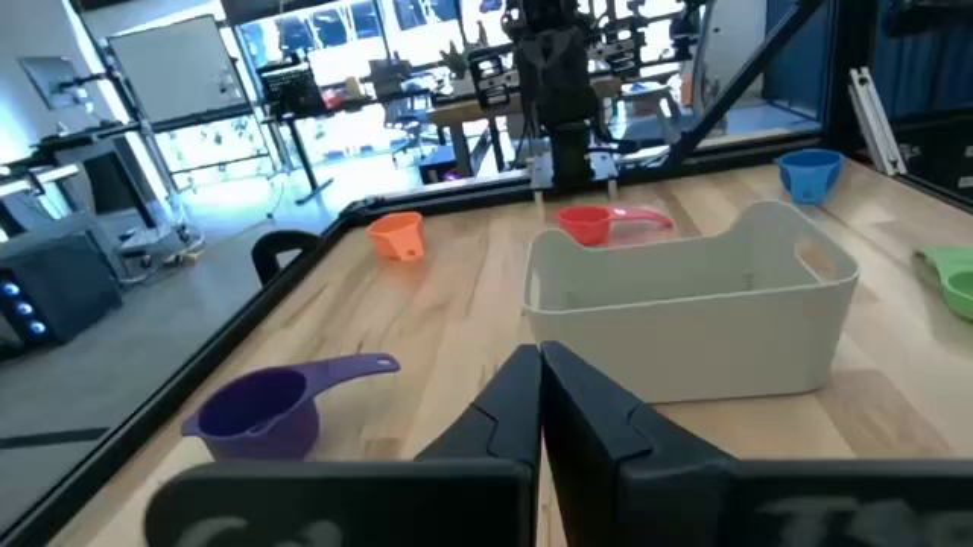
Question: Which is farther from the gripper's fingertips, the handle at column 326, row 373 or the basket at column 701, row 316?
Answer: The handle

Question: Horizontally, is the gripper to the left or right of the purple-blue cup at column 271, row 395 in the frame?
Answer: Right

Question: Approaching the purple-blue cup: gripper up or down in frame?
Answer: Down

